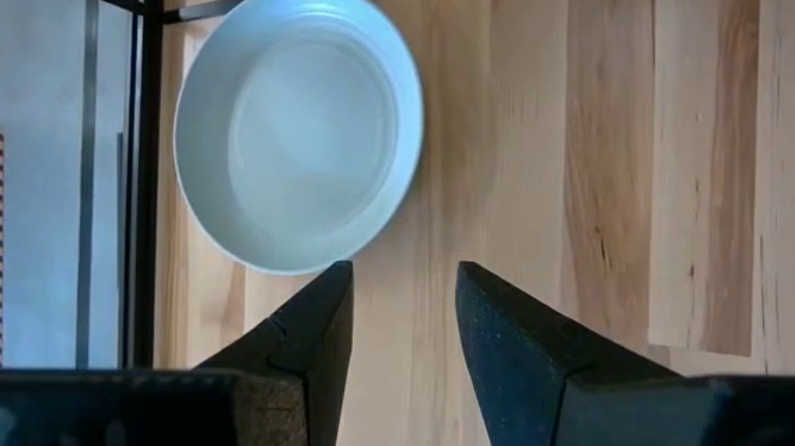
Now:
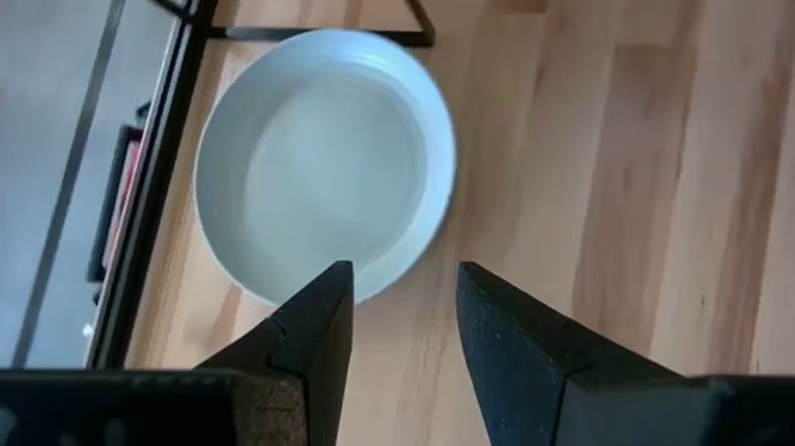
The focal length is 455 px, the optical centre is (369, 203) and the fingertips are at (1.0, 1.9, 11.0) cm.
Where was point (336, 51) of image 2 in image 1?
[288, 7]
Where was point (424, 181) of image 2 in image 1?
[396, 124]
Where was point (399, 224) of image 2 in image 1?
[378, 172]
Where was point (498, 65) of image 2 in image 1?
out of view
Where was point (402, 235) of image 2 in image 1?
[383, 183]
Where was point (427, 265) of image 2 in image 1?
[414, 204]
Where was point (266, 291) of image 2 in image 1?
[264, 260]
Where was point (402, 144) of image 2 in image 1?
[369, 91]
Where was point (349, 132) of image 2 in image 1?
[316, 88]
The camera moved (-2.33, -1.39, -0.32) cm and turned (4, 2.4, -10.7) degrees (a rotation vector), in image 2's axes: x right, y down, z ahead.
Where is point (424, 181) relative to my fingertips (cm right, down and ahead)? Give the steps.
Match in image 1: (396, 124)
Lens distortion: small
With the camera's turn undone = (396, 124) rotated by (-4, -2.4, 10.7) degrees = (388, 161)
Parallax in x = 388 - 424 = -36 px
Pixels from centre = 388 - 369 = 19 px
Depth = (focal length × move right - pixels from centre × move ahead) / parallax = (455 × (-2.33) - 19 × (-0.32)) / (-36) = (-1060.15 - (-6.08)) / (-36) = -1054.07 / (-36) = 29.3 cm
Right of the camera = (x - centre x) × depth / focal length = (424 - 369) × 29.3 / 455 = 3.5 cm
Down from the camera = (y - centre y) × depth / focal length = (181 - 203) × 29.3 / 455 = -1.4 cm
From the fingertips = (right, down, depth) - fingertips = (3.5, -1.4, 29.3) - (1.0, 1.9, 11.0) = (2.5, -3.3, 18.3) cm
Between the fingers? no
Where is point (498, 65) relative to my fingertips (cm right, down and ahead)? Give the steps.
Match in image 1: out of view, so can't triangulate
Depth by eye ≈ 30.3 cm
Right of the camera ≈ 8.7 cm
Down from the camera ≈ -9.3 cm
From the fingertips = (right, down, depth) - fingertips = (8.7, -9.3, 30.3) - (1.0, 1.9, 11.0) = (7.7, -11.2, 19.3) cm
Between the fingers? no
